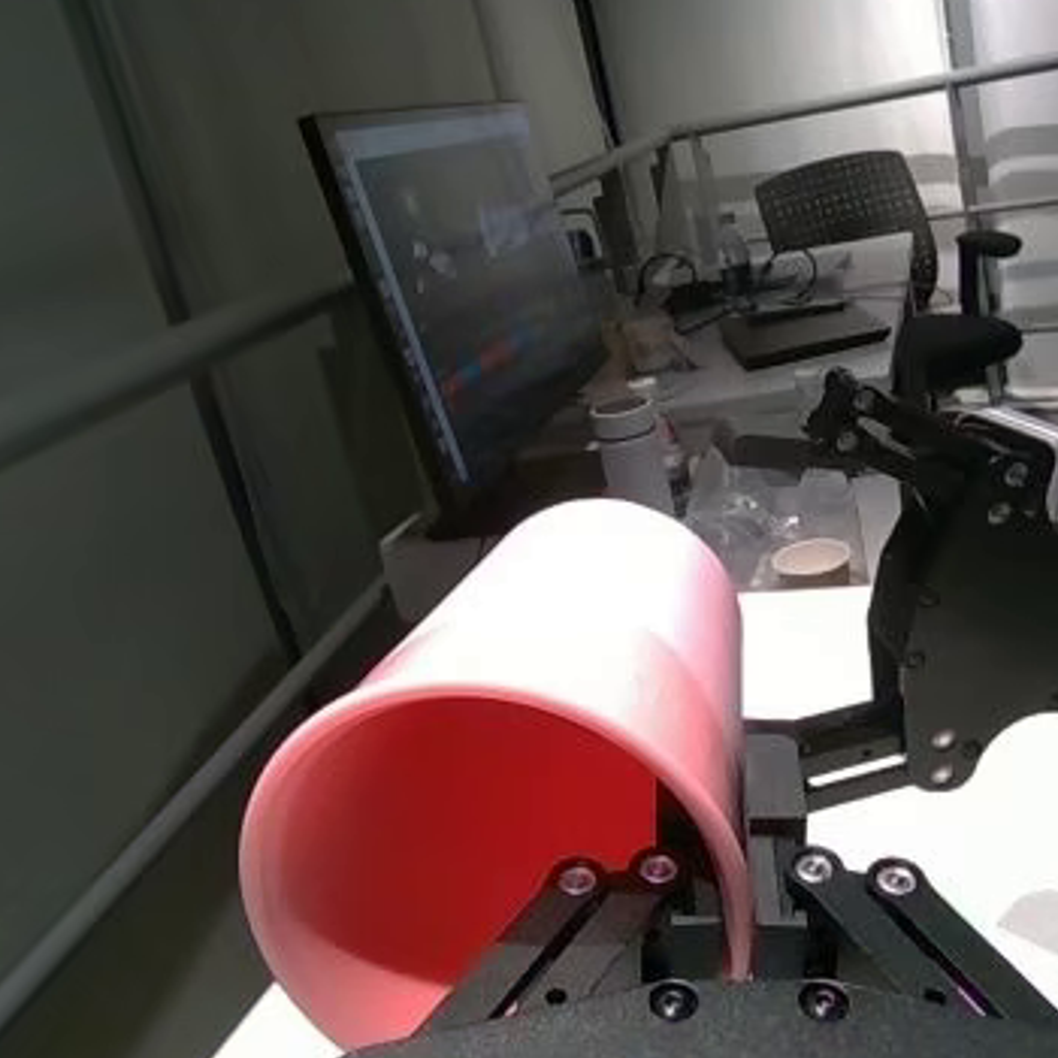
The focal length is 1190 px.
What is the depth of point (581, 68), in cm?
325.9
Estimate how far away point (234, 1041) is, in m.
0.521
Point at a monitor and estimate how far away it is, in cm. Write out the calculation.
Location: (436, 194)
Opposite edges: (409, 113), (529, 439)
Size in pixels = sqrt((529 - 409)^2 + (439 - 113)^2) = 347 px
Physical size: about 36.2 cm
Distance from the camera = focal length * physical size / size in pixels = 1190 * 36.2 / 347 = 124.1 cm
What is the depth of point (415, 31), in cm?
218.5
